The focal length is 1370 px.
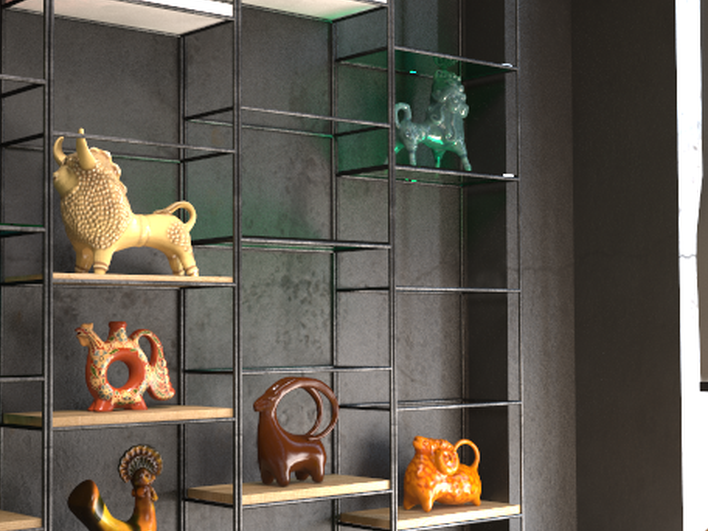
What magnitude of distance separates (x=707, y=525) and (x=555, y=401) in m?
0.61

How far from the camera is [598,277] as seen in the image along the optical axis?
429 cm

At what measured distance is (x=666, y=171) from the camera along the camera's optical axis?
4.08 metres

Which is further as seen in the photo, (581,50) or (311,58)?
(581,50)

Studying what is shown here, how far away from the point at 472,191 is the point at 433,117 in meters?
0.35

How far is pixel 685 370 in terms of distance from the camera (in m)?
4.02

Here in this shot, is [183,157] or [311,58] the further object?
[311,58]

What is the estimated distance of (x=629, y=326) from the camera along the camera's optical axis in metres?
4.18

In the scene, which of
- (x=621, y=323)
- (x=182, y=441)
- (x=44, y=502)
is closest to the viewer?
(x=44, y=502)

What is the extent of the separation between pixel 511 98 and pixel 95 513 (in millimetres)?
1805

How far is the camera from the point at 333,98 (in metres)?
4.04

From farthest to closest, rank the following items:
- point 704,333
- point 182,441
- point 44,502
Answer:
1. point 704,333
2. point 182,441
3. point 44,502

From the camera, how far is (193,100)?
3.77 m

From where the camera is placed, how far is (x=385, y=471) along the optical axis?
4109mm

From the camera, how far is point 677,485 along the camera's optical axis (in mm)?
4010

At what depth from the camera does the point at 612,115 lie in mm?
4261

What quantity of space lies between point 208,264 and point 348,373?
1.83 ft

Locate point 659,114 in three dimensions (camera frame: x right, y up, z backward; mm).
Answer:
(927, 462, -4110)

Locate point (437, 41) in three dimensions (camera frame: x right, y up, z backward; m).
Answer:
(0.26, 0.70, -4.31)

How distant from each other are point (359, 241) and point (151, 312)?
0.58 metres

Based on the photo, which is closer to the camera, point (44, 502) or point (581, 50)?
point (44, 502)

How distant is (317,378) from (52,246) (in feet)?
3.36

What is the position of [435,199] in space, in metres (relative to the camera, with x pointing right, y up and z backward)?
(0.26, 0.21, -4.27)
